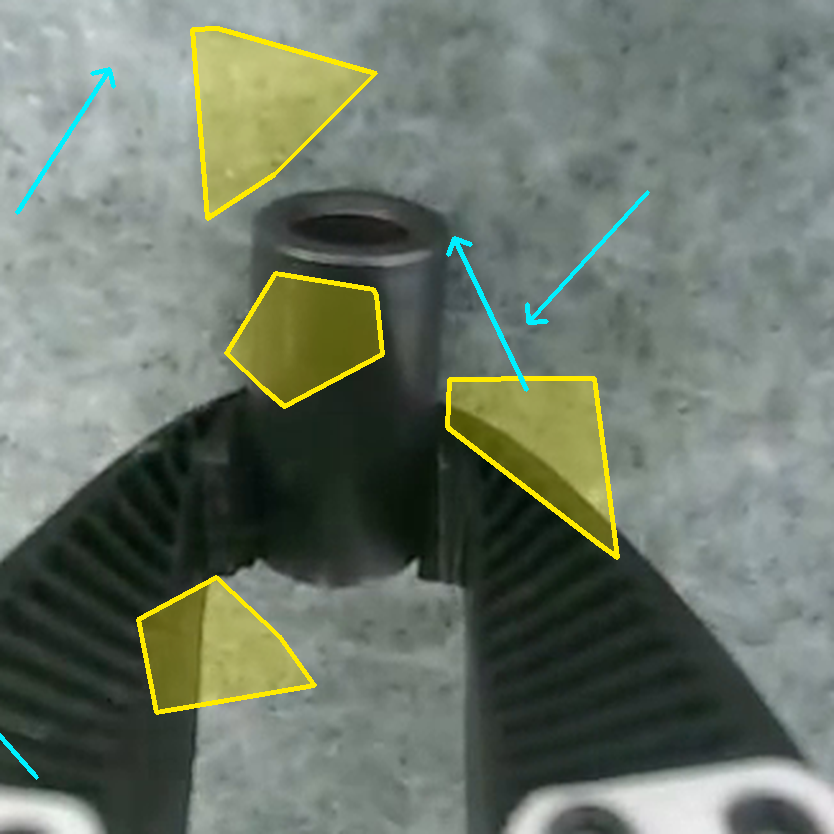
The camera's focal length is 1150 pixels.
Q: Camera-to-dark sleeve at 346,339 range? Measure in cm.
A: 10.7 centimeters.
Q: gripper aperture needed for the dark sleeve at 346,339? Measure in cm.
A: 1.8 centimeters.
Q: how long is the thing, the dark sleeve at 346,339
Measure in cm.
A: 4.0 centimeters.
